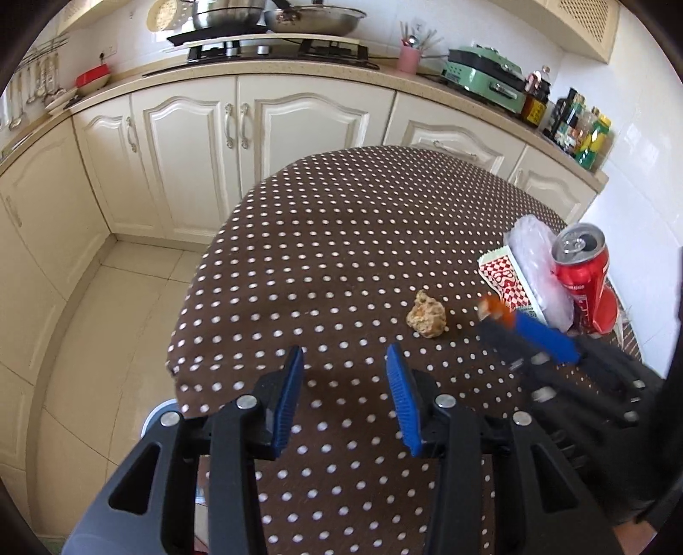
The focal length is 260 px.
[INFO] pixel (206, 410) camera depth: 10.9 cm
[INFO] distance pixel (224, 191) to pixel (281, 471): 86.2 cm
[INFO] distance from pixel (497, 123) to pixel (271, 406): 76.3 cm
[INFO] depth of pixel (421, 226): 22.6 cm
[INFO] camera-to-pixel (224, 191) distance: 77.0 cm
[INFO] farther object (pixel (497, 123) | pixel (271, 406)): Pixel (497, 123)
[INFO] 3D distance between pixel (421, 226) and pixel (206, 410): 21.5 cm
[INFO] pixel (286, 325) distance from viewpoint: 14.7 cm
